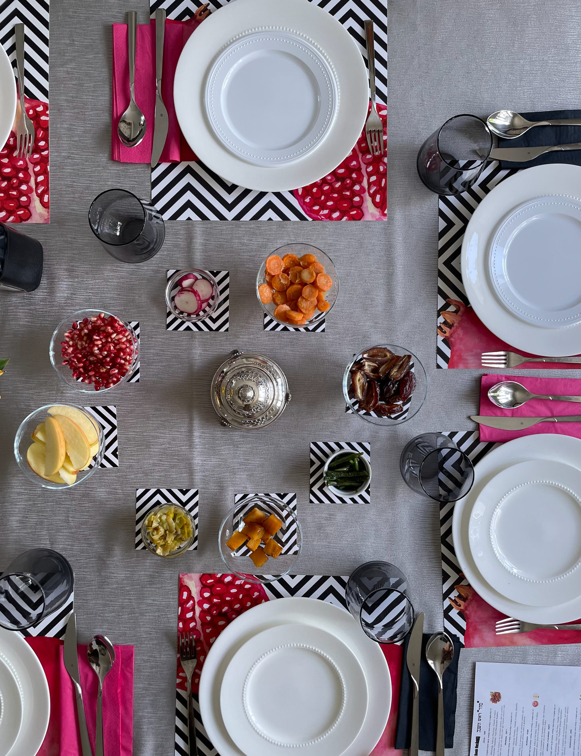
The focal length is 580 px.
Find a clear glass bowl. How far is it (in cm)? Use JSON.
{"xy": [28, 440], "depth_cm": 79.9}
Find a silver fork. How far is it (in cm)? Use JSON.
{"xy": [23, 119], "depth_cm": 83.6}
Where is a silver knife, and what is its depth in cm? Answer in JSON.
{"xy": [159, 101], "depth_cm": 82.8}
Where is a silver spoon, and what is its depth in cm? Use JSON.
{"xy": [132, 113], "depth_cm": 83.4}
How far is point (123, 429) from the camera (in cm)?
85.2
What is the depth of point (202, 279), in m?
0.83
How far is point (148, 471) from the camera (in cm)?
85.3
